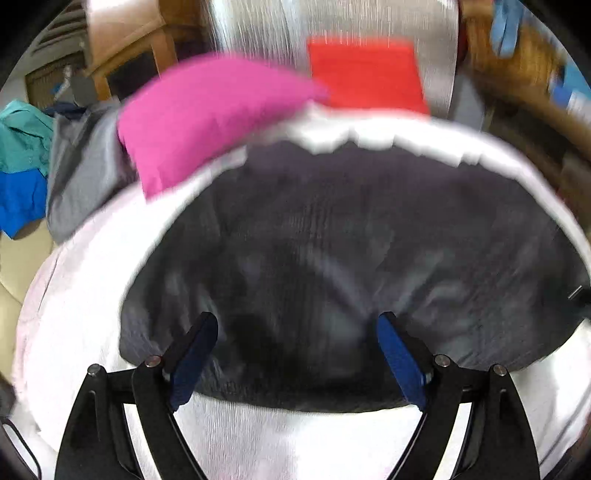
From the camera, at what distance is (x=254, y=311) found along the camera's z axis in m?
0.131

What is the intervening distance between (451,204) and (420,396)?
0.175 metres

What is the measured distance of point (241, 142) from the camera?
1.251 ft

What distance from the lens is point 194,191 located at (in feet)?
1.057

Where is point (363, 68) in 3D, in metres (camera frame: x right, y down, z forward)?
(0.225, -0.617, 0.542)

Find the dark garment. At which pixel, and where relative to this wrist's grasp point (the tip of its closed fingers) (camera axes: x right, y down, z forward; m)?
(332, 259), offset (0.024, -0.031, 0.016)

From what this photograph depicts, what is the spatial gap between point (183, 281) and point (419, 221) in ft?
0.594

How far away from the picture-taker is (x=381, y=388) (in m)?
0.100

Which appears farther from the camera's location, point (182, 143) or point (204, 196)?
point (182, 143)

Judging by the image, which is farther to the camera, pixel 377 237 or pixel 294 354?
pixel 377 237

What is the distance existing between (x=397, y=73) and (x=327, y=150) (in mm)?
581

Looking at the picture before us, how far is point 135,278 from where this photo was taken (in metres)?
0.153

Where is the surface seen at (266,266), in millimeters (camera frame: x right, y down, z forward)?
(-20, 8, 150)

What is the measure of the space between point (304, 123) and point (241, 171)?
266mm

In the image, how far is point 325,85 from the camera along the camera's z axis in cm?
57.6

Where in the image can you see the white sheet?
[85,295]

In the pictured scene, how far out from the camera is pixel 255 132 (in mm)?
380

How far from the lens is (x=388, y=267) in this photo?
0.136m

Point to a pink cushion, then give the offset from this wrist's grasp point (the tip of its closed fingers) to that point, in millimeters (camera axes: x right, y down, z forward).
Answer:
[207,111], offset (-150, -276, 179)

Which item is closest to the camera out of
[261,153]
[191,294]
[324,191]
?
[191,294]
